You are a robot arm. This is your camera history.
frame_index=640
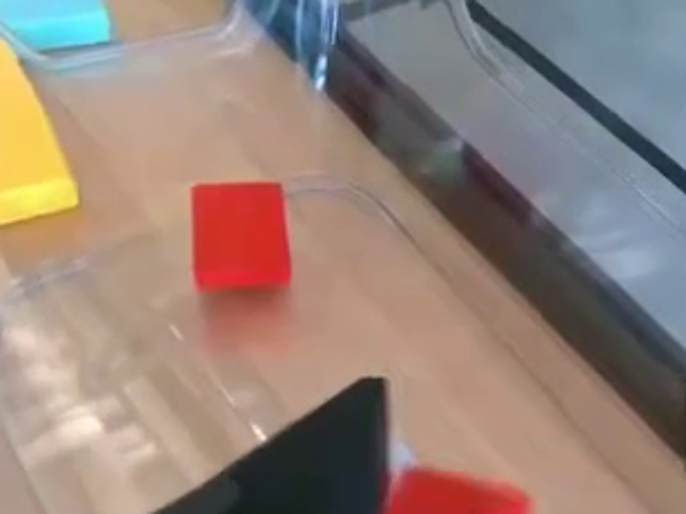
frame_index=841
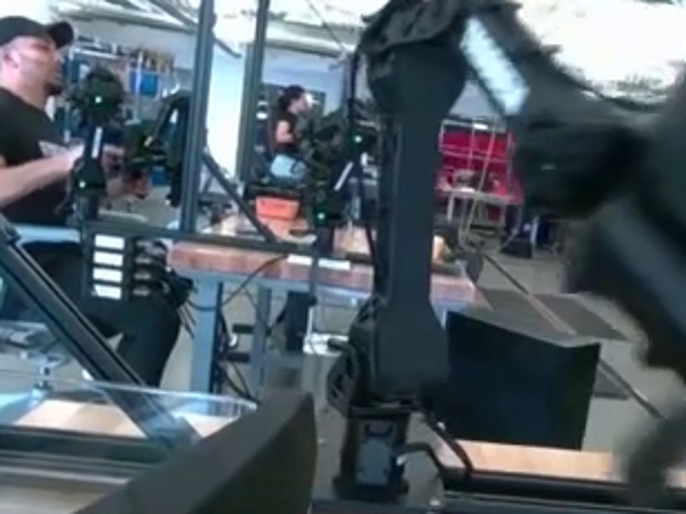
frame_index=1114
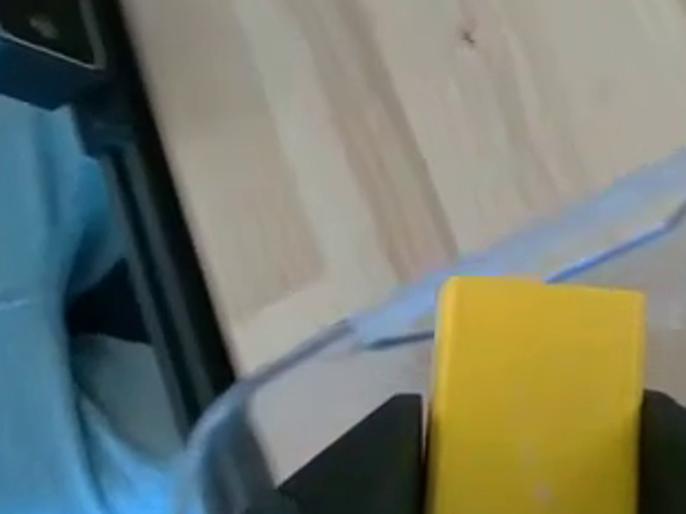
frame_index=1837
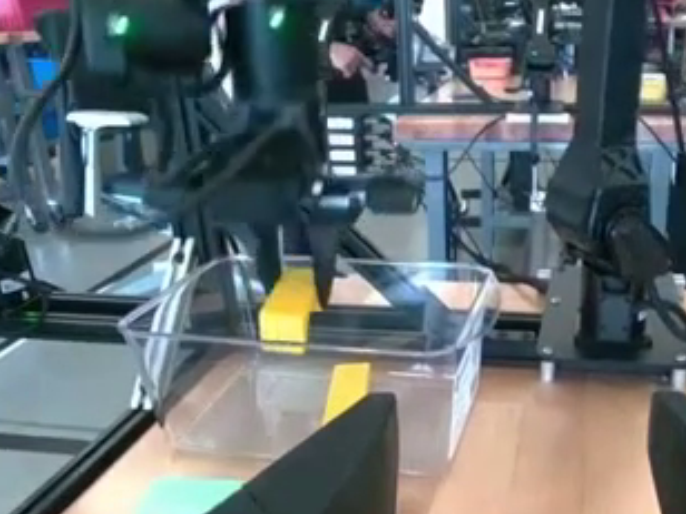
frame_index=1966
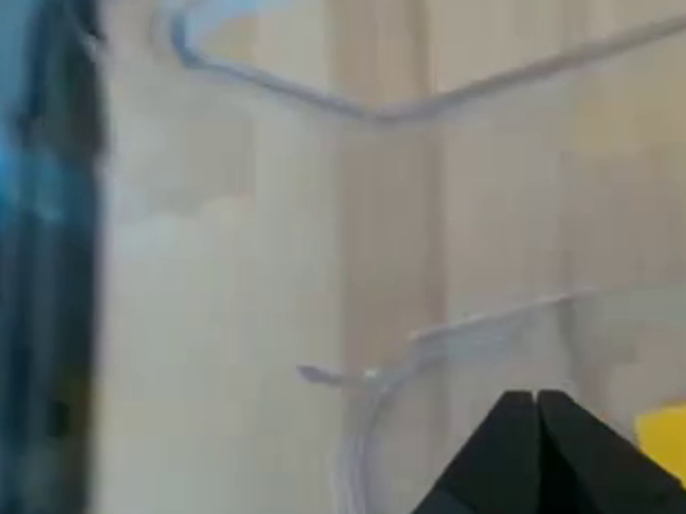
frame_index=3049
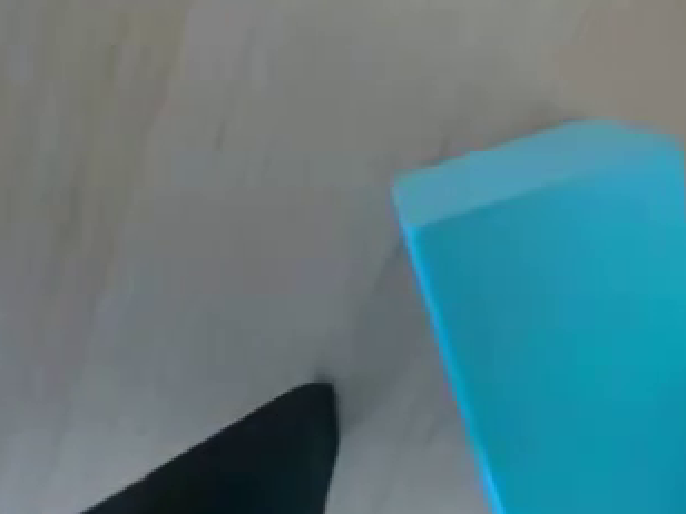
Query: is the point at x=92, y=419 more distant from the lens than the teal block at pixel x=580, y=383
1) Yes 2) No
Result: 1) Yes
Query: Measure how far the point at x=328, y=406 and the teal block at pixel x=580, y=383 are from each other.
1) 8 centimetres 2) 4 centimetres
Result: 2) 4 centimetres
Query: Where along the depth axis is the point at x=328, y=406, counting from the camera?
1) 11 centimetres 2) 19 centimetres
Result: 1) 11 centimetres
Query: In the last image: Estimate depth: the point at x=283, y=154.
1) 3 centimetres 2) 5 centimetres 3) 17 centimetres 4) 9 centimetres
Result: 4) 9 centimetres
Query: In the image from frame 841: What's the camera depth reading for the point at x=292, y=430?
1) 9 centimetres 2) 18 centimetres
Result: 1) 9 centimetres
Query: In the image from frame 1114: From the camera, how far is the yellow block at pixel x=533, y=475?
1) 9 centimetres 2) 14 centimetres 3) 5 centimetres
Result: 1) 9 centimetres
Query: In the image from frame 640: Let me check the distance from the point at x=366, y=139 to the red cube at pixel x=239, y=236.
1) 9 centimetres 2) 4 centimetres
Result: 1) 9 centimetres
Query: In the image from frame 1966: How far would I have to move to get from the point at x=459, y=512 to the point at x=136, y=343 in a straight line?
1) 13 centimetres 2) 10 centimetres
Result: 1) 13 centimetres
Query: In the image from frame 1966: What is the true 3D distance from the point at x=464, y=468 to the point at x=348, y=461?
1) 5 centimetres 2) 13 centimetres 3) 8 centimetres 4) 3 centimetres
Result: 3) 8 centimetres
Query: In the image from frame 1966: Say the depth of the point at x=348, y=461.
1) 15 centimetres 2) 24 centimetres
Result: 1) 15 centimetres
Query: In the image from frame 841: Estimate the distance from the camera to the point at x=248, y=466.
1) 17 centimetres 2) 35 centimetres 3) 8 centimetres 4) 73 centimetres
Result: 3) 8 centimetres
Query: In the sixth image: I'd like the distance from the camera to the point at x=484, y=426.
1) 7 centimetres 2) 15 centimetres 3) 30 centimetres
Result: 1) 7 centimetres
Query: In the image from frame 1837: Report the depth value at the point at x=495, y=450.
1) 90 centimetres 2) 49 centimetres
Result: 2) 49 centimetres
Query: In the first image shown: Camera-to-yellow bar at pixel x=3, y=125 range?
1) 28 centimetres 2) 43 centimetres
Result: 1) 28 centimetres
